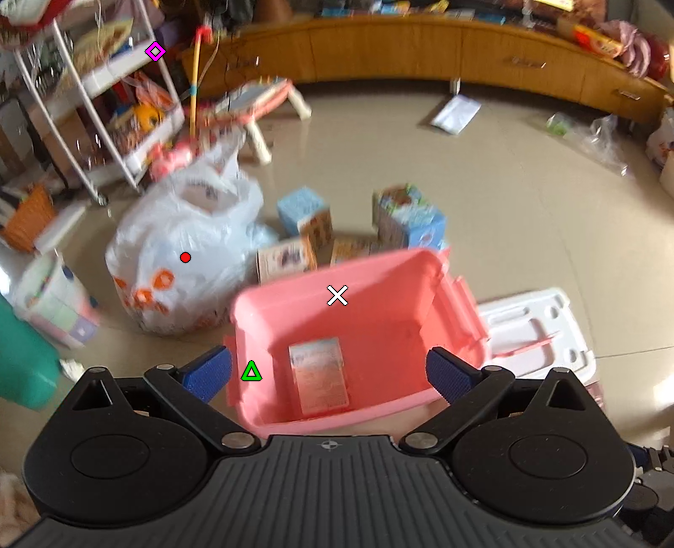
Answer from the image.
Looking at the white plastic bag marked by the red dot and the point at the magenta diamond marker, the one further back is the point at the magenta diamond marker.
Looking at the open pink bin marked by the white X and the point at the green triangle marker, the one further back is the open pink bin marked by the white X.
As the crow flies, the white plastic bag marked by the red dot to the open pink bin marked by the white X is 232 mm.
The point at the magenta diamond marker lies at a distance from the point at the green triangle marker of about 1142 mm.
